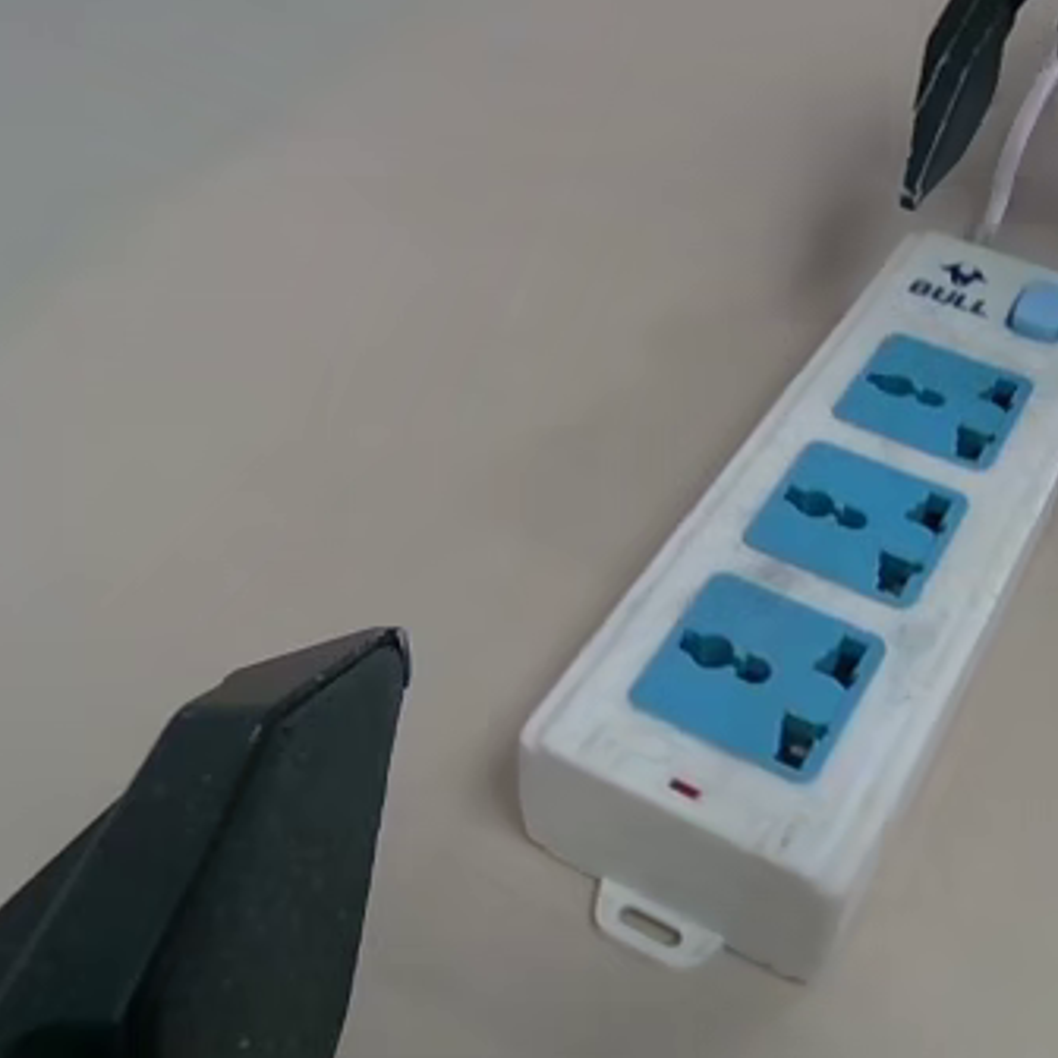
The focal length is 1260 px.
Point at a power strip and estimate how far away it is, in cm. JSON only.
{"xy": [735, 741], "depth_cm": 19.7}
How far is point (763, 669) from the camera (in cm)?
20.8
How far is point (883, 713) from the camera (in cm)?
20.1
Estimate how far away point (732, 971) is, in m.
0.210
